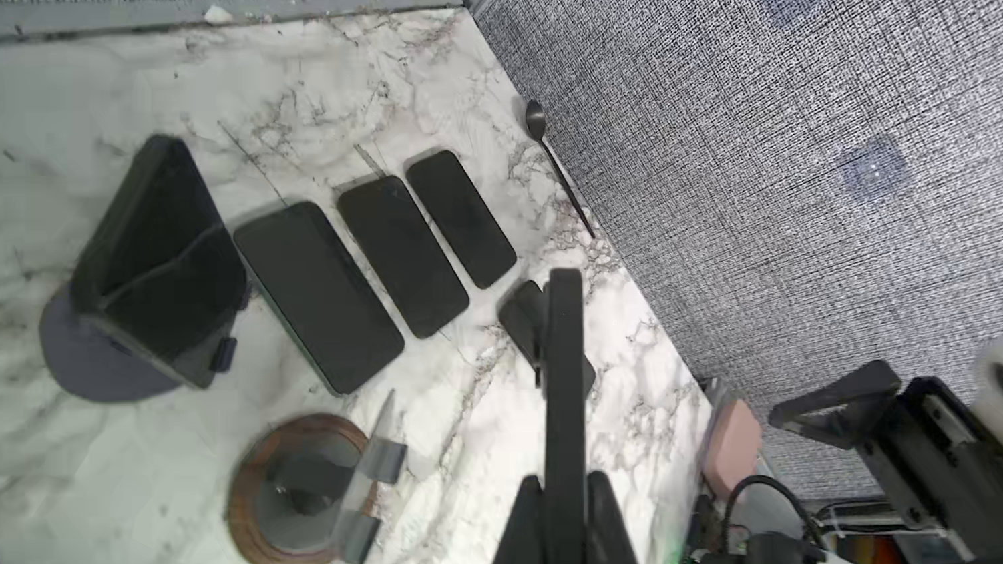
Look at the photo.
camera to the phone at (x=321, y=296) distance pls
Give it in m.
About 0.356 metres.
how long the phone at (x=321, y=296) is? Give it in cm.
About 14.3 centimetres.
